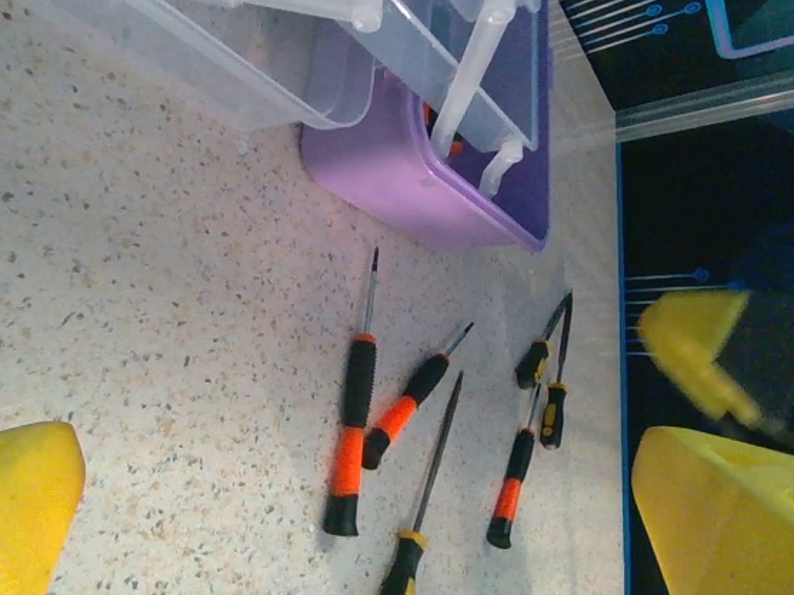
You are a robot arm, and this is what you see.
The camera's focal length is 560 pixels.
In the wrist camera view, aligning the jaws with the black-and-orange screwdriver seen at (340, 520) takes a move of 7 mm left and 151 mm down.
The axial distance from the jaws to the black-and-orange screwdriver seen at (340, 520) is 102 mm.
